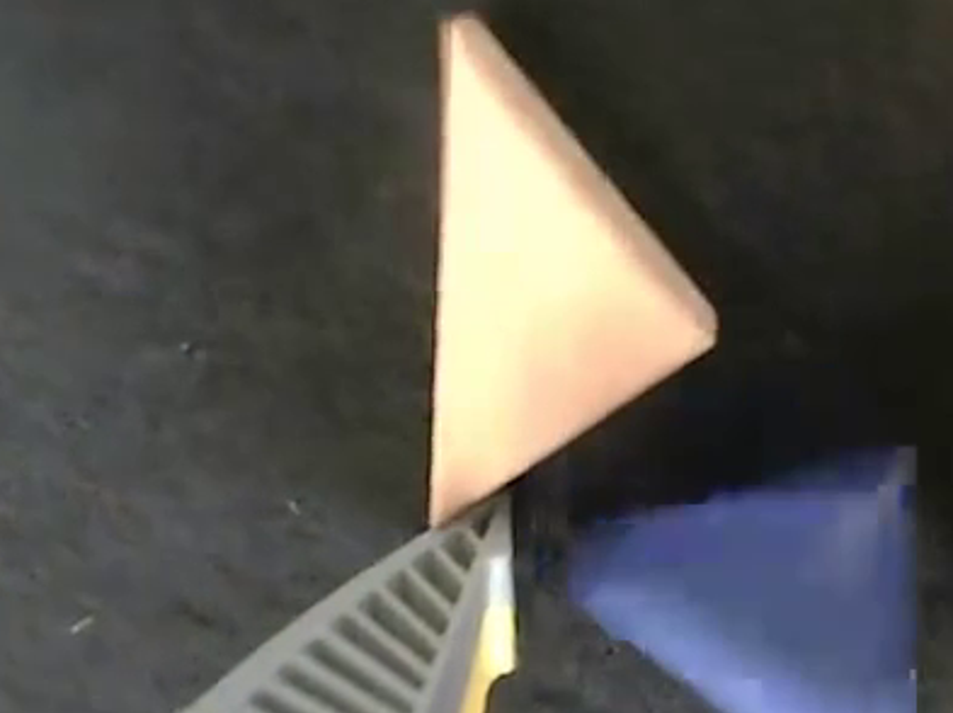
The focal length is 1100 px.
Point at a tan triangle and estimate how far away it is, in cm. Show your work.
Pixel: (537, 297)
Edges: (437, 268), (686, 274)
Apparent span = sqrt((686 - 437)^2 + (274 - 268)^2) = 249 px
Physical span: about 2.3 cm
Distance from the camera = focal length * physical span / apparent span = 1100 * 2.3 / 249 = 10.2 cm
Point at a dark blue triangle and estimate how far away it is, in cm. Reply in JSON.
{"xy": [777, 624], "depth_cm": 11.0}
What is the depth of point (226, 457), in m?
0.12
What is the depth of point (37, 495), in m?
0.12
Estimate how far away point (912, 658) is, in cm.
12.2
